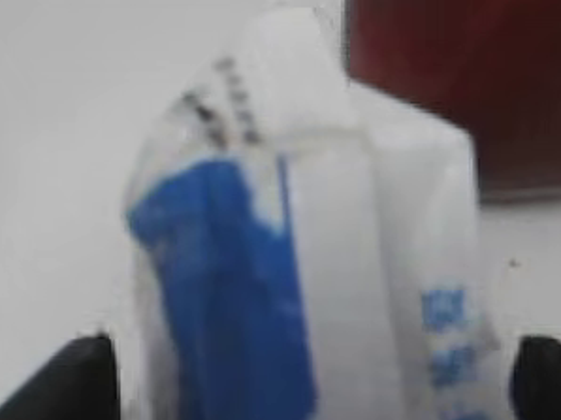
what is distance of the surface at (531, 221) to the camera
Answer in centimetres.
approx. 20.8 centimetres
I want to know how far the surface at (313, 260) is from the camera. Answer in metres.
approx. 0.089 metres
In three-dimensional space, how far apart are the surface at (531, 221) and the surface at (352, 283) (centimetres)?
approx. 12.7 centimetres
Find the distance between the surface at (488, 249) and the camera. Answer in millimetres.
approx. 204 millimetres
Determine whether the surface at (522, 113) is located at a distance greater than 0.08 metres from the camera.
yes
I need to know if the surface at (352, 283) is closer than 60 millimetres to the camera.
no
